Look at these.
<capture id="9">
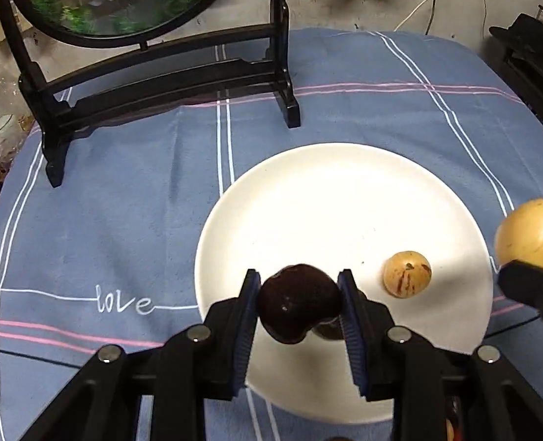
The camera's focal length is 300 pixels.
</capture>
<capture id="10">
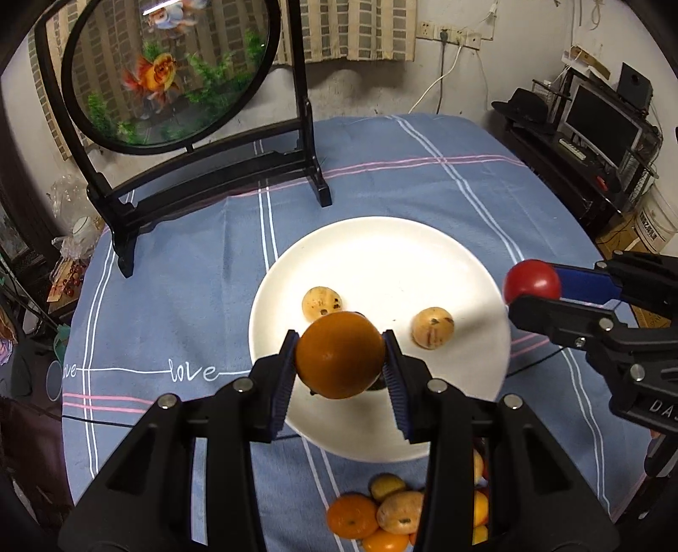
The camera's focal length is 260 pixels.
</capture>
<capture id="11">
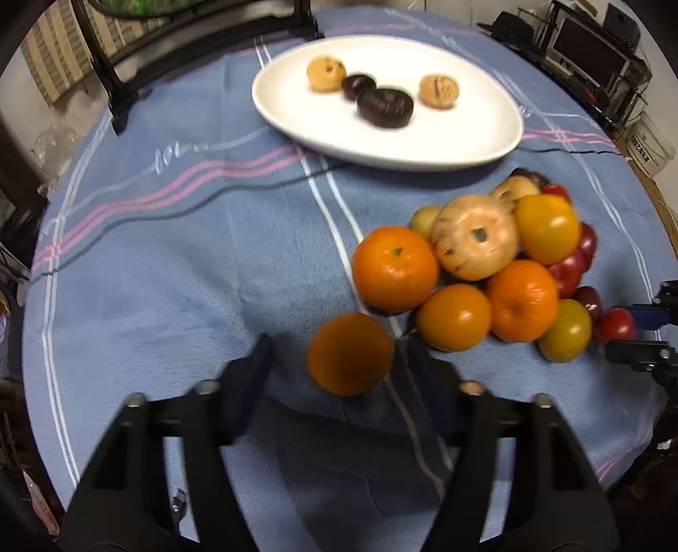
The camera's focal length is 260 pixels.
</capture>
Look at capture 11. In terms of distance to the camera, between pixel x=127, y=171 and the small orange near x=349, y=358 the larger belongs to pixel x=127, y=171.
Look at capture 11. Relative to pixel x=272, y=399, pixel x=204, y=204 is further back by 1.9 in.
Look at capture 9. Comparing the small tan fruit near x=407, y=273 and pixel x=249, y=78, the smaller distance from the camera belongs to the small tan fruit near x=407, y=273.
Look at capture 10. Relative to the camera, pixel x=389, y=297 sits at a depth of 10.6 in.
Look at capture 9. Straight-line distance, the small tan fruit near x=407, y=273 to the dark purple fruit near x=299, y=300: 5.7 in.
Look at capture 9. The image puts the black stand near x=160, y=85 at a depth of 13.8 in.
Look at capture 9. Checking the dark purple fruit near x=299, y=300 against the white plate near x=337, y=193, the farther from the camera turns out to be the white plate.
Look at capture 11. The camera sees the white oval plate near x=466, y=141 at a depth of 7.3 in.
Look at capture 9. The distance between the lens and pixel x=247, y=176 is 10.9 in.
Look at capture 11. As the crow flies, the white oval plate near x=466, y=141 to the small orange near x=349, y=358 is 7.8 in.
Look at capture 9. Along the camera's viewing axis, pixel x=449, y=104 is 14.2 in out.
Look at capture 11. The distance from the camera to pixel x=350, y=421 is 4.4 in.
